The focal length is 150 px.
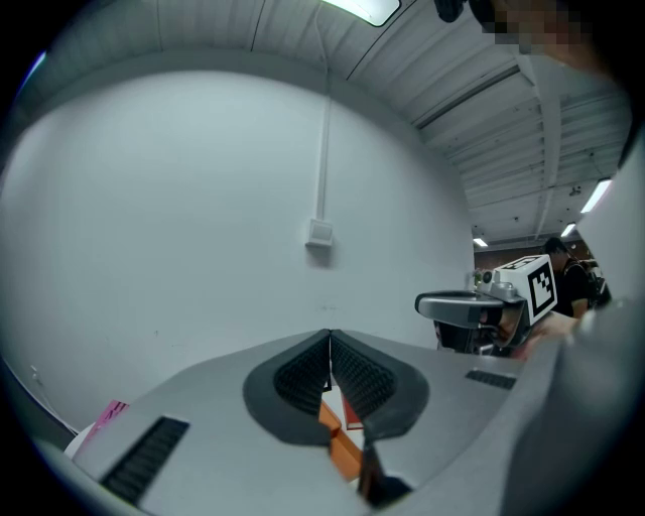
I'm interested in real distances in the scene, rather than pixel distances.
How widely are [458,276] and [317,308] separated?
1314 millimetres

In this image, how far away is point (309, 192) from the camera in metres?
0.55

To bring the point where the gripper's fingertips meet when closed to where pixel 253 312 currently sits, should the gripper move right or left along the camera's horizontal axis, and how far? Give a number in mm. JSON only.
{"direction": "left", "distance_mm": 229}

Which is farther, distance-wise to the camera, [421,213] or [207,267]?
[421,213]

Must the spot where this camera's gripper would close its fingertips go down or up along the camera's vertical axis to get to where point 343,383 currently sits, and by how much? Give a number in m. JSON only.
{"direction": "down", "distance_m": 0.034}

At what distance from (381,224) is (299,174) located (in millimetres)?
429

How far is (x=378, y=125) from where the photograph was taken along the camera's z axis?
79.5cm

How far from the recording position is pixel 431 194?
0.97 m

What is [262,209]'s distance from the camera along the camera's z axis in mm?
474

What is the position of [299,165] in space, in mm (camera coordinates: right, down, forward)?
(-94, -356, 540)

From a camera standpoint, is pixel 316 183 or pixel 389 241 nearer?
pixel 316 183

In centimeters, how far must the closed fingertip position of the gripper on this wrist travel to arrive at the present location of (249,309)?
41.9

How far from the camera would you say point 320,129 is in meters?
0.60

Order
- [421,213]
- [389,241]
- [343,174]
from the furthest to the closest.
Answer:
[421,213] → [389,241] → [343,174]

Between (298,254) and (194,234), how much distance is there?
0.34 meters

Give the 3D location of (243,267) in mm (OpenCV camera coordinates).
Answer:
(-249, 34, 438)

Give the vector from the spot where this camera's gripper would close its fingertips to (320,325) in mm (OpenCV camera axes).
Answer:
(-19, 196, 417)

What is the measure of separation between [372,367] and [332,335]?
0.04 metres

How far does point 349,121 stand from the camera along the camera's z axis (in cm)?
68.3

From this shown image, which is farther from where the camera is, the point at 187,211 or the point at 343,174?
the point at 343,174

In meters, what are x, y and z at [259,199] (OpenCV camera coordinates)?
(-0.216, -0.194, 0.471)

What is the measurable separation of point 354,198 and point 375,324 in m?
0.57

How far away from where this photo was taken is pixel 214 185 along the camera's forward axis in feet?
1.34

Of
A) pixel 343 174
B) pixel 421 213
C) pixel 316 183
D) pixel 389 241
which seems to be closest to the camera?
pixel 316 183

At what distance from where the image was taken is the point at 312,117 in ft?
1.92

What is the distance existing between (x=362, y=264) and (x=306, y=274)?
24.4 cm

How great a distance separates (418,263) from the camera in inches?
31.62
